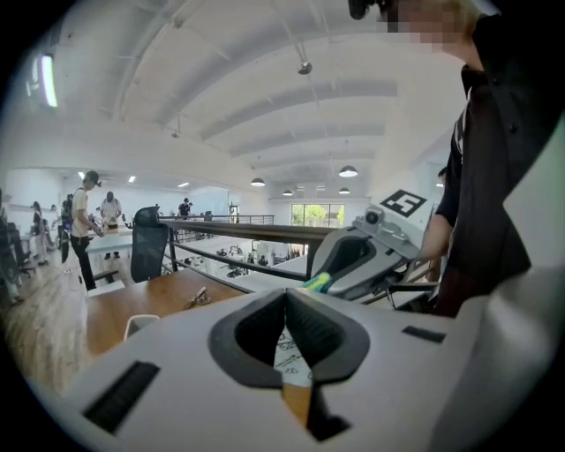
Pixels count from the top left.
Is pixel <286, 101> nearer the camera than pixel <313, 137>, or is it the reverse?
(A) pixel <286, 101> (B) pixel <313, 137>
A
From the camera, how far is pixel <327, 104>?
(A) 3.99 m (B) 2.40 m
B
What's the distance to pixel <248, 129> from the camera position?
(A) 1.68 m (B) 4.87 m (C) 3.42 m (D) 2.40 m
C
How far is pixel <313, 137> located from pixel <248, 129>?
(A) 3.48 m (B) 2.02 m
B
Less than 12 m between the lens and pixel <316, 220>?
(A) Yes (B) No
A
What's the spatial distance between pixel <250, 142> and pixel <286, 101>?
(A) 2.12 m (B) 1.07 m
A
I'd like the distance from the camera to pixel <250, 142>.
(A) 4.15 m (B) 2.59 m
A
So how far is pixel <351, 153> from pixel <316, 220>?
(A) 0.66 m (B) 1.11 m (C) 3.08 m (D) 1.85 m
C
